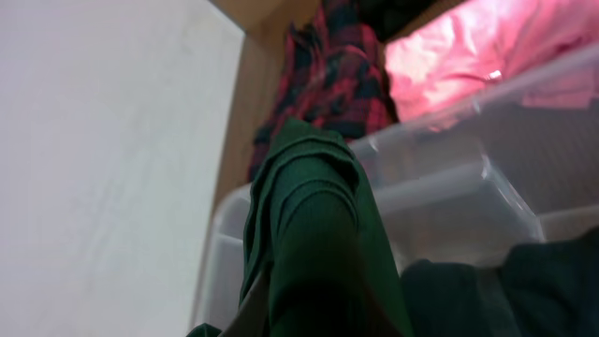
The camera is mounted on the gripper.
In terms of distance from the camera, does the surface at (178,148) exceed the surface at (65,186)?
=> Yes
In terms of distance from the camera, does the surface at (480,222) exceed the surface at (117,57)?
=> No
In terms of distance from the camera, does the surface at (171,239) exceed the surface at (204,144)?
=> No
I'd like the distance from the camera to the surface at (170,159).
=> 486 millimetres
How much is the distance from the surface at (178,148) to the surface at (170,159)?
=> 27 millimetres
